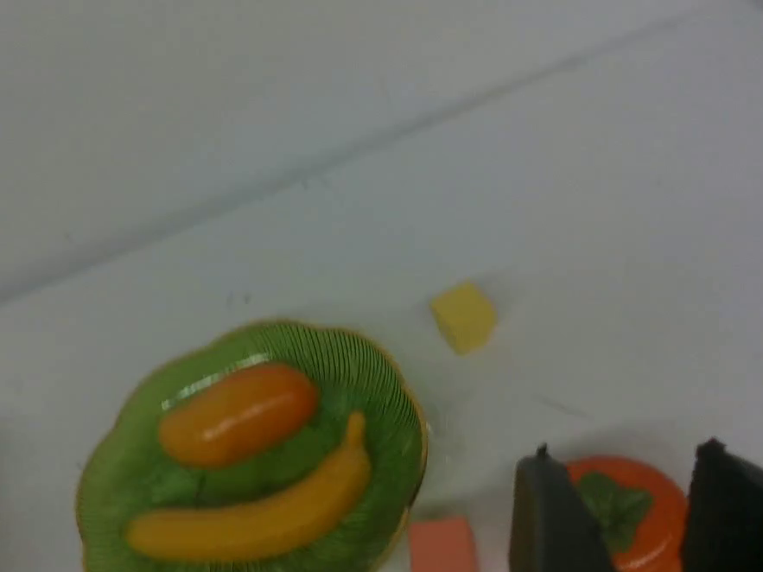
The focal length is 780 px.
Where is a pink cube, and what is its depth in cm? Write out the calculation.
Position in the image: (440, 538)
Endpoints: (412, 563), (476, 554)
Size in the image = √((476 - 412)² + (563 - 554)²) = 65 px
Real size ≈ 3.6 cm
Depth = focal length × real size / size in the image = 780 × 3.6 / 65 = 43.2 cm
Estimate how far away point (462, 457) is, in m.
0.514
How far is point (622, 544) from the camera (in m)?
0.393
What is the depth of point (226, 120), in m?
0.698
